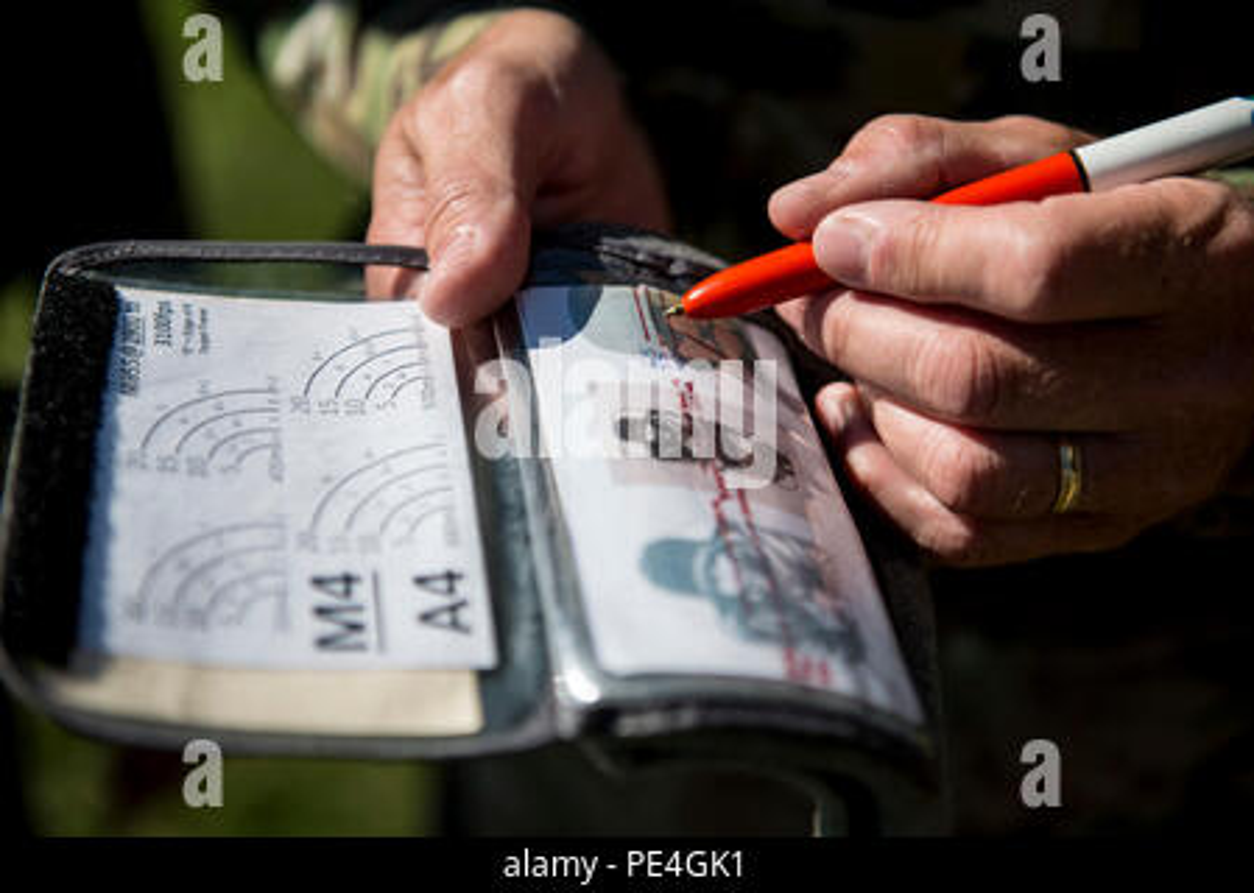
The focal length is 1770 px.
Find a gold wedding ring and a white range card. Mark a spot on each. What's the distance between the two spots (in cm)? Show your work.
Gold wedding ring: at (1068, 475), depth ≈ 35.8 cm
White range card: at (705, 503), depth ≈ 31.4 cm
Difference in the image plane ≈ 7.6 cm
Depth difference = 35.8 − 31.4 = 4.4 cm
Straight-line distance = √(difference in the image plane² + depth difference²) = √(7.6² + 4.4²) = 8.8 cm
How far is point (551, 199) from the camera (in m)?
0.45
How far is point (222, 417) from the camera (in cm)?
32.2
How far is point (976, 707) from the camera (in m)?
0.49
